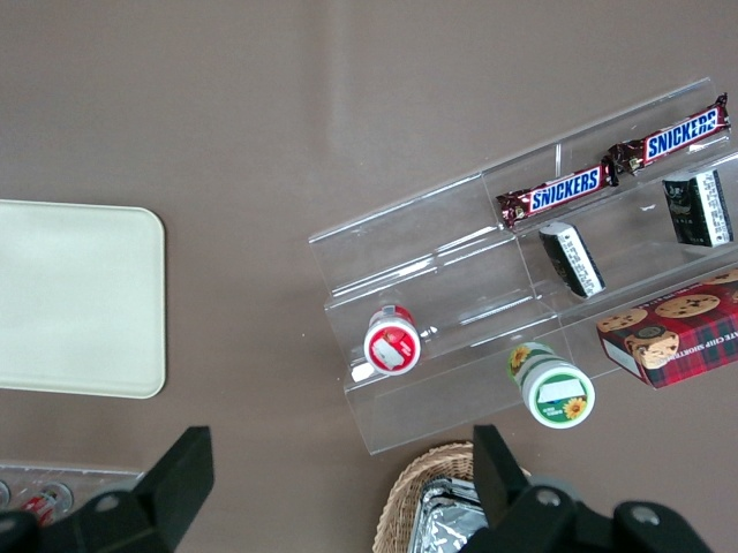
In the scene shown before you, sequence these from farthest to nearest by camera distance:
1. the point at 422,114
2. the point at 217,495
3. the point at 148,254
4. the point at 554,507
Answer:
the point at 217,495, the point at 148,254, the point at 422,114, the point at 554,507

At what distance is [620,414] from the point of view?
1.880 feet

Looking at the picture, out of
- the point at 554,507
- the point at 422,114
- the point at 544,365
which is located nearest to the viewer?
the point at 554,507

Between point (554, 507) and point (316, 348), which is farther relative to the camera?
point (316, 348)

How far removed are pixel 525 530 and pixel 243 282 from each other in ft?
1.733

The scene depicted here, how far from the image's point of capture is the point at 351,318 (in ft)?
1.851

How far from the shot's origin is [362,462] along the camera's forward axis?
604mm

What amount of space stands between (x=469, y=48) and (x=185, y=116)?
1.136 feet

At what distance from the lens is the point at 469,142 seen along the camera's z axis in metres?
0.540

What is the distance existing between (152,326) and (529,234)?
1.599 ft

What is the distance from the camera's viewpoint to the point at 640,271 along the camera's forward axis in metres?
0.540

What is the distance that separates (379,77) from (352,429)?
17.25 inches

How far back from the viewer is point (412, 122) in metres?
0.540

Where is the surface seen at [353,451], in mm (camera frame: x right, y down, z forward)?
(-30, 234, 602)

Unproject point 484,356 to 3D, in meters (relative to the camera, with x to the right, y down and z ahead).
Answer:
(0.133, 0.102, 0.560)

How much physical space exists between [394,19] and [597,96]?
249mm

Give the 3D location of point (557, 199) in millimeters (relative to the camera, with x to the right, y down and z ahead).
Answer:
(188, -76, 475)

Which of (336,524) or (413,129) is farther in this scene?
(336,524)

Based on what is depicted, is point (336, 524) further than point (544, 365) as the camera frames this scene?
Yes

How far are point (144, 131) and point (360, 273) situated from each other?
1.037ft

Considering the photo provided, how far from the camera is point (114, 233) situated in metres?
0.583

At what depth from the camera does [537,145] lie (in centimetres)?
53.7

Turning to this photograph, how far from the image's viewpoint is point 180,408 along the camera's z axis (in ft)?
2.002
